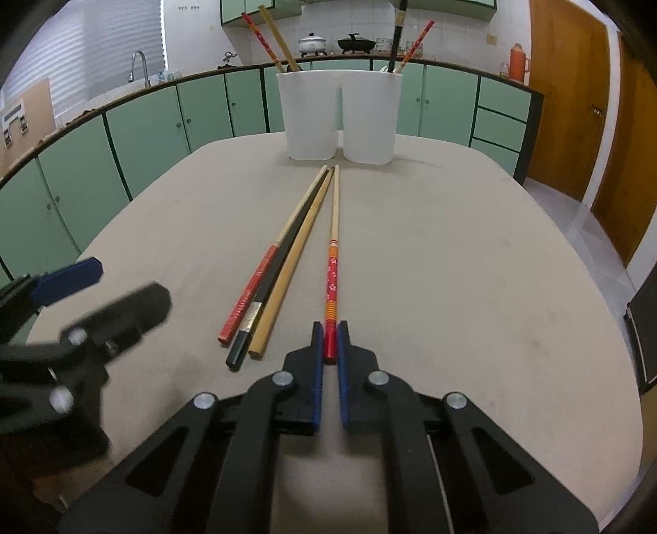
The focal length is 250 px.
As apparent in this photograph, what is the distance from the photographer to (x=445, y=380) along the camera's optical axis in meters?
0.11

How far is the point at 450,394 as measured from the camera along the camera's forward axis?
0.223 feet

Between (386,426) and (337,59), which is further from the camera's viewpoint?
(337,59)

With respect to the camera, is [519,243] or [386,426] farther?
[519,243]

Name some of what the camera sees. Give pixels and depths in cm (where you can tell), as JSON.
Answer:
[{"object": "red patterned handle", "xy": [254, 288], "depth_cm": 15.4}, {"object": "white plastic two-compartment utensil holder", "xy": [311, 116], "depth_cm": 26.6}, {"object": "beige rounded table", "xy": [451, 267], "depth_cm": 16.5}, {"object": "silver band", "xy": [252, 316]}, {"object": "plain tan wooden chopstick", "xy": [296, 254], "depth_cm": 17.5}]

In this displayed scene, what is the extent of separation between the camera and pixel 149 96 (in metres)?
0.86

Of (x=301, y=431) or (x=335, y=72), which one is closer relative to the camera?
(x=301, y=431)

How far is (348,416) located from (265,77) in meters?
2.29

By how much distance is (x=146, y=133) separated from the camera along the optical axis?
0.97 metres

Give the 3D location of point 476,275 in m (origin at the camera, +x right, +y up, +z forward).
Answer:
(0.104, -0.005, 0.158)

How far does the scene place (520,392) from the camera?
0.10 metres

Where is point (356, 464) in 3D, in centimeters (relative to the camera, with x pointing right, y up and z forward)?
(1.1, -8.3, 8.3)

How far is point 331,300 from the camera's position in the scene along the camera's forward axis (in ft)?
0.47

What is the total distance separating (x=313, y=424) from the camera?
0.212 feet

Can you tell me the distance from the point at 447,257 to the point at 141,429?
228mm

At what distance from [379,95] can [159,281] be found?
28.7 cm

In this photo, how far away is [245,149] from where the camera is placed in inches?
14.79

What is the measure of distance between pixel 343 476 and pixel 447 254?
0.16 m
